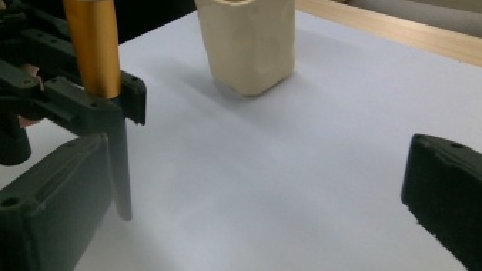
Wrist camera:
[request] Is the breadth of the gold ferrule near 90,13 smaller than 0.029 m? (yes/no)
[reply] yes
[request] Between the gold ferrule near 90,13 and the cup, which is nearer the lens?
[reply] The gold ferrule, by the look of it.
